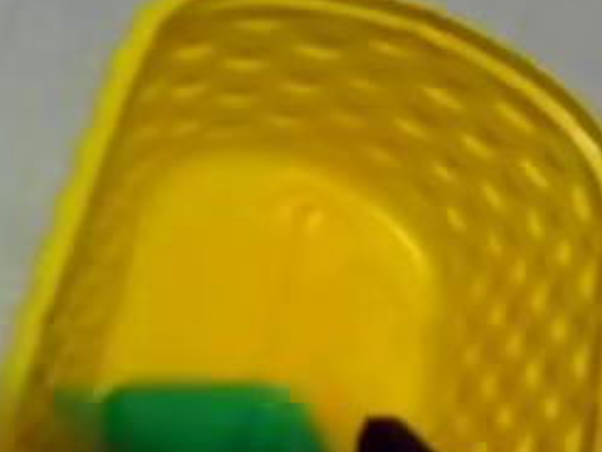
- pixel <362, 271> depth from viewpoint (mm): 379
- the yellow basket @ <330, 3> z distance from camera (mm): 303
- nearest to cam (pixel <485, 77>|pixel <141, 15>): pixel <141, 15>
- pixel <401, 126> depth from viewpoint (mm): 353
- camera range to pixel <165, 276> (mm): 355
